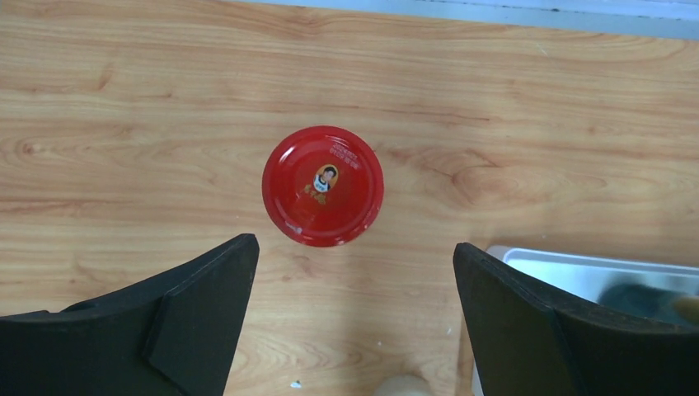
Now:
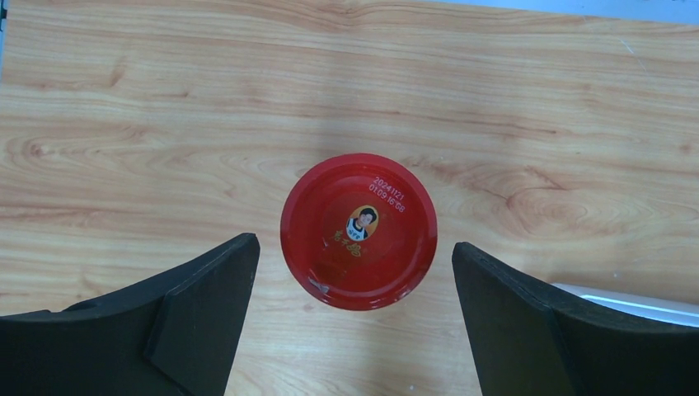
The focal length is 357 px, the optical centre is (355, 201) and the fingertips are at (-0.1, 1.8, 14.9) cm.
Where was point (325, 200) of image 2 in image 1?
[295, 163]
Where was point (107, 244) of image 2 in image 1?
[99, 232]
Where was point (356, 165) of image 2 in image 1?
[318, 135]
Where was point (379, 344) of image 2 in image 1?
[350, 307]
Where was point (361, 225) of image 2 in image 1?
[325, 179]
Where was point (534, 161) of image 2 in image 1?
[473, 144]
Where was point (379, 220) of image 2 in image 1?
[339, 175]
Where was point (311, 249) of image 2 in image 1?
[286, 202]
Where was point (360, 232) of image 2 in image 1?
[324, 185]
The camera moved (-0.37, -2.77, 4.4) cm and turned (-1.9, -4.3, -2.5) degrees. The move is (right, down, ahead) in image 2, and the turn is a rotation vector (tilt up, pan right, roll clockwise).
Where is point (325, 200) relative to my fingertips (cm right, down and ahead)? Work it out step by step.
Same point in image 1: (295, 163)
Lens distortion: small
Without the rotation = (295, 163) rotated by (1.9, 4.3, 2.5) degrees = (324, 149)
Shift in y = 149 - 200 = -51 px
Pixels from centre = 149 - 201 = -52 px
Depth = (focal length * move down - pixels from centre * move ahead) / shift = (357 * (-2.77) - (-52) * 4.4) / (-51) = (-988.89 - (-228.8)) / (-51) = -760.09 / (-51) = 14.9 cm
Right of the camera = (x - centre x) * depth / focal length = (325 - 355) * 14.9 / 357 = -1.3 cm
Down from the camera = (y - centre y) * depth / focal length = (200 - 201) * 14.9 / 357 = 0.0 cm
Offset = (right, down, depth) - fingertips = (-1.3, 0.0, 14.9) - (-0.1, 1.8, 14.9) = (-1.2, -1.8, 0.0) cm
Would the fingertips close on that exact spot? maybe
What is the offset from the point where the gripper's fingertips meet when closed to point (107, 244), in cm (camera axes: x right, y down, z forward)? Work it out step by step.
Same point in image 1: (99, 232)
Lens distortion: small
Without the rotation = (99, 232) rotated by (1.9, 4.3, 2.5) degrees = (137, 209)
Shift in y = 209 - 244 = -35 px
Pixels from centre = 209 - 201 = 8 px
Depth = (focal length * move down - pixels from centre * move ahead) / shift = (357 * (-2.77) - 8 * 4.4) / (-35) = (-988.89 - 35.2) / (-35) = -1024.09 / (-35) = 29.3 cm
Right of the camera ~ -20.6 cm
Down from the camera ~ 3.5 cm
Offset = (right, down, depth) - fingertips = (-20.6, 3.5, 29.3) - (-0.1, 1.8, 14.9) = (-20.5, 1.7, 14.4) cm
Would the fingertips close on that exact spot? no
